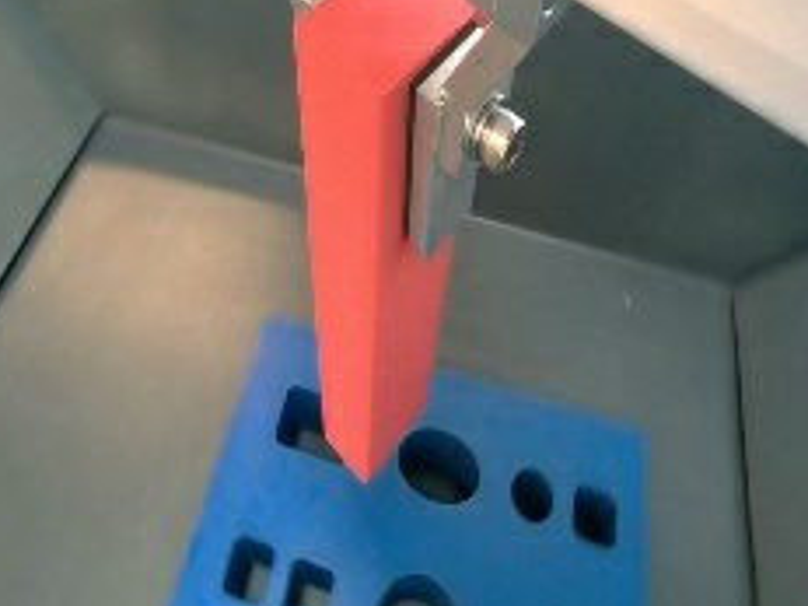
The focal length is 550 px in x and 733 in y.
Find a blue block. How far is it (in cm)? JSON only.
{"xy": [487, 583], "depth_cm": 27.5}
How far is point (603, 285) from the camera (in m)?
0.408
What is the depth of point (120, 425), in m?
0.370
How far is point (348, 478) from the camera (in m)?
0.299
